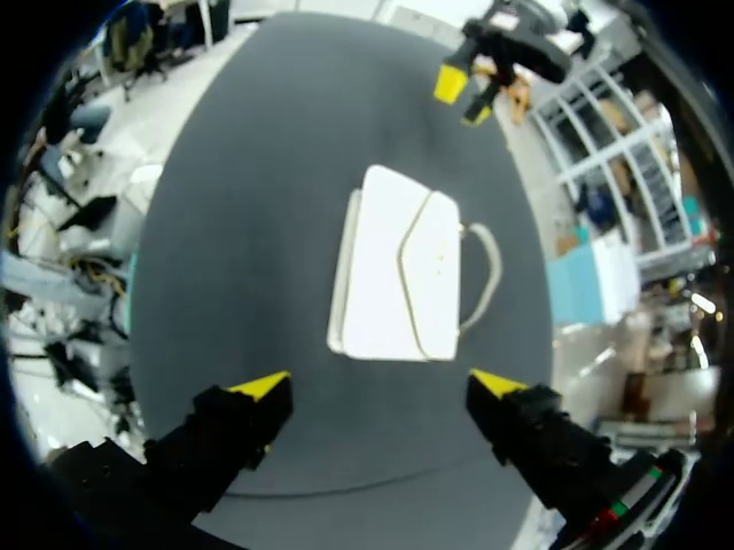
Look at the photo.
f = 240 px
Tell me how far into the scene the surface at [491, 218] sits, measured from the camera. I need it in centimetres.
Approx. 38.7 centimetres.
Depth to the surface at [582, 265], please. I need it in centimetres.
Approx. 125.6 centimetres.
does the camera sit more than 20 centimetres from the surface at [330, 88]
Yes.
